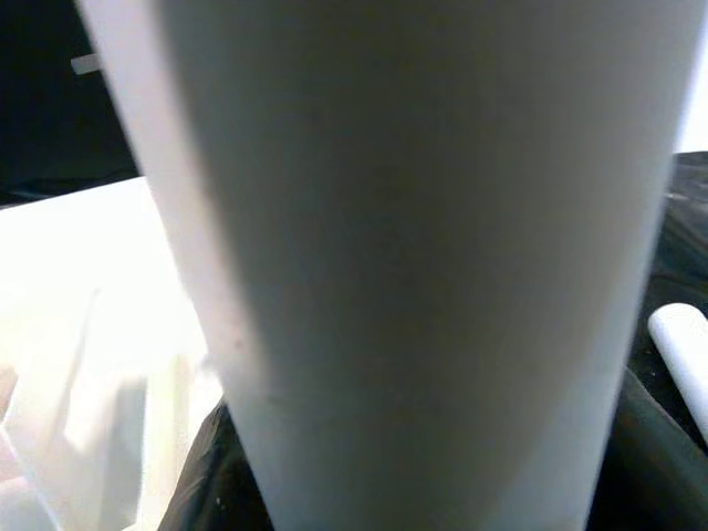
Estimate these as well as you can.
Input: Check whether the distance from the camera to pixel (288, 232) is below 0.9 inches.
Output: No.
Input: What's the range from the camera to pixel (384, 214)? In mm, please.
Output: 47 millimetres.
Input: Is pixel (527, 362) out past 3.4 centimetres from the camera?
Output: Yes.
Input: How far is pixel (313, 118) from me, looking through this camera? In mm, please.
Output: 44 millimetres.
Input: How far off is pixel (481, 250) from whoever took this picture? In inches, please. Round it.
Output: 2 inches.
